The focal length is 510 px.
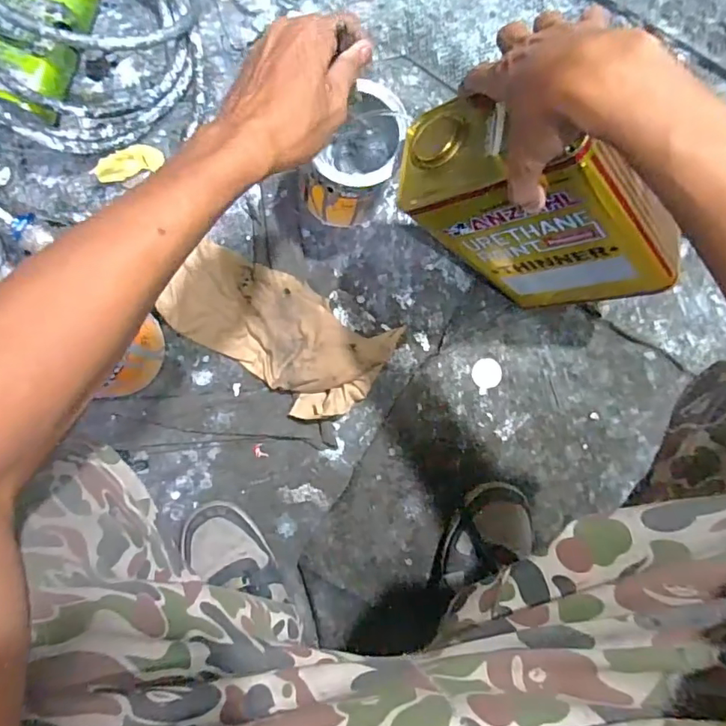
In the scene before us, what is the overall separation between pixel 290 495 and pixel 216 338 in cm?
20.8

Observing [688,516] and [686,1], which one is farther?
[686,1]

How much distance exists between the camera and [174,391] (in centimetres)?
58.7

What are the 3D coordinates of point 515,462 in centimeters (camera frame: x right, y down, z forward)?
(18.0, 12.2, 64.6)

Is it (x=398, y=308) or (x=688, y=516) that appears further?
(x=398, y=308)

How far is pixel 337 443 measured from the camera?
62.0 centimetres

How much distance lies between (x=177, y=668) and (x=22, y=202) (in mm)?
593

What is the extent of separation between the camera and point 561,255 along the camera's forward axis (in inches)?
19.83

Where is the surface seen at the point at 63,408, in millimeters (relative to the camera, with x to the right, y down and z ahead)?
(-134, 20, 213)

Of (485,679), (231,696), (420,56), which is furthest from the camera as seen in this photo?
(420,56)

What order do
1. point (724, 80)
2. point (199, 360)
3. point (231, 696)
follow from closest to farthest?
point (231, 696)
point (199, 360)
point (724, 80)

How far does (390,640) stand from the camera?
610 millimetres

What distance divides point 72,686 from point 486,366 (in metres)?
0.549

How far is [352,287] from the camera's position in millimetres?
637

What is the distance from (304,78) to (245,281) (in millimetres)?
313

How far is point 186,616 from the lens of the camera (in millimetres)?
272

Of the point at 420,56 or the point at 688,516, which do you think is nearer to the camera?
the point at 688,516

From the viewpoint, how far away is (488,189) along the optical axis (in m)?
0.416

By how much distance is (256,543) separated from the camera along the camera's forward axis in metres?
0.567

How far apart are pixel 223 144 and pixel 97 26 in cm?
51.1

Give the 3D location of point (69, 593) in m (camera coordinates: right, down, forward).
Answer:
(-0.130, 0.101, 0.212)

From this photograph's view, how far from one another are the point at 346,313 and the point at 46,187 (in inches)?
15.80

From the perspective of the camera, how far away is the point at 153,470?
584 millimetres
